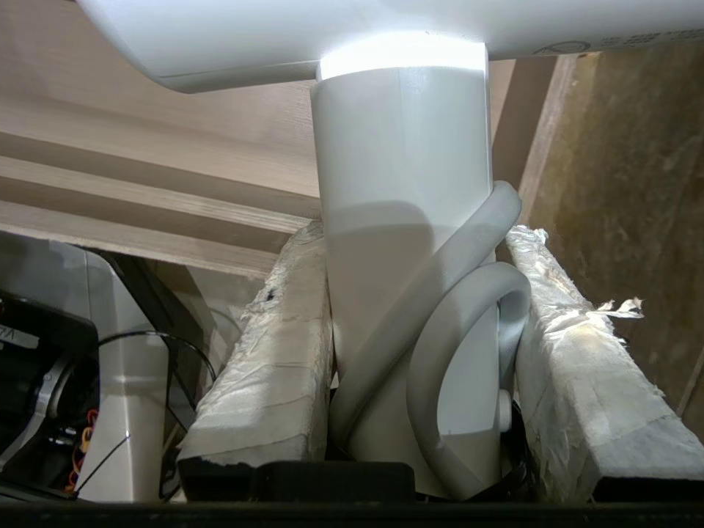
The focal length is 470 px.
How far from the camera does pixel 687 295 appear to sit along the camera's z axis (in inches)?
14.27

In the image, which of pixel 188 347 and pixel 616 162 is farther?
pixel 188 347

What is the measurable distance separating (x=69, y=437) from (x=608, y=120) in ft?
2.626

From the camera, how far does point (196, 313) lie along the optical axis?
84.0cm

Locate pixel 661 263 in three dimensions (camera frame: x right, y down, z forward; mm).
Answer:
(272, 0, 395)

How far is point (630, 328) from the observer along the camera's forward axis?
421 millimetres

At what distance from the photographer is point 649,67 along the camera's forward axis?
448mm

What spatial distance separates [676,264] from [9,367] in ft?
2.520

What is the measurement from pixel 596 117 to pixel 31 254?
2.346ft

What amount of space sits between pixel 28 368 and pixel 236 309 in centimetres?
31.1

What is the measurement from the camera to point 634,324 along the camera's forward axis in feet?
1.372

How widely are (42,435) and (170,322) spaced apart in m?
0.223

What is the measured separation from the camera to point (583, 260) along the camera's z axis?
0.519 meters

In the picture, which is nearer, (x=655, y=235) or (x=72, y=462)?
(x=655, y=235)

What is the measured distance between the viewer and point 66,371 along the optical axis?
0.639 m

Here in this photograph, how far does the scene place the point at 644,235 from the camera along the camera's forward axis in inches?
16.72

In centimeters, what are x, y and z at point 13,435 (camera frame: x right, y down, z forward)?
(-44.8, 22.8, 65.0)

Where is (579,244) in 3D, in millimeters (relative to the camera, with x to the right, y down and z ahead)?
(268, -23, 537)

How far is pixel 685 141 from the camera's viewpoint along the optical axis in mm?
386

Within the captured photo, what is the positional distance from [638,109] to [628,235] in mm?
129
